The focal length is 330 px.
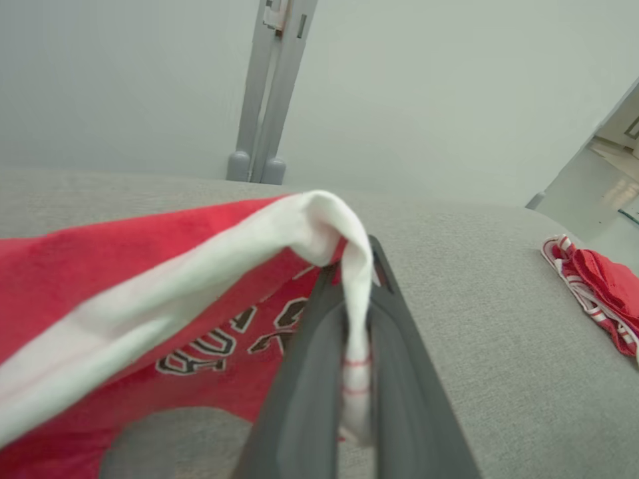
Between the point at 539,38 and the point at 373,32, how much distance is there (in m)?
0.394

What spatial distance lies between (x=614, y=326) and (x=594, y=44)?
0.725m

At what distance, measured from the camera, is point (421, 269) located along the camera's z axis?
325 millimetres

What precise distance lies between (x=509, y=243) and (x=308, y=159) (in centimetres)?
42.8

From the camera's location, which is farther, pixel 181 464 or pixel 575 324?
pixel 575 324

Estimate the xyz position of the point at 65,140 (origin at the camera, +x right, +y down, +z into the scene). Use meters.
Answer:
(-0.416, -0.162, 0.544)

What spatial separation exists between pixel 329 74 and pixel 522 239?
43.1 centimetres

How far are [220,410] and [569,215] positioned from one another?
2.268m

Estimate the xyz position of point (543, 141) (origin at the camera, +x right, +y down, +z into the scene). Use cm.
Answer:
(64.0, -28.1, 86.3)

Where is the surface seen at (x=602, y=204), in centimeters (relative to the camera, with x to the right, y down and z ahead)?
(204.1, -25.0, 214.5)

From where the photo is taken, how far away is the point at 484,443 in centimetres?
21.2

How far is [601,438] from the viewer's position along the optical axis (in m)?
0.244

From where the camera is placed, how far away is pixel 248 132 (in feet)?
2.042

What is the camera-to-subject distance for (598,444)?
0.782 feet

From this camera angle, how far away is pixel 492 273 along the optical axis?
360 mm

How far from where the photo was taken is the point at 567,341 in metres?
0.313

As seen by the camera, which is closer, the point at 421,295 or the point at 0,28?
the point at 421,295

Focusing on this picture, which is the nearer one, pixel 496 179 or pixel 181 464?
pixel 181 464

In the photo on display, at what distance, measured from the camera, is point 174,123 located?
0.575m

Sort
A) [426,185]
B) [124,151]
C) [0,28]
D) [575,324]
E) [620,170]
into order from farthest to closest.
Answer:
[620,170], [426,185], [124,151], [0,28], [575,324]

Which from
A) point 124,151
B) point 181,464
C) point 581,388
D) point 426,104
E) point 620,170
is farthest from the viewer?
point 620,170

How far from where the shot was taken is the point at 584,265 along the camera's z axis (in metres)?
0.372

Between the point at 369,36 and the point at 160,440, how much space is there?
0.617m
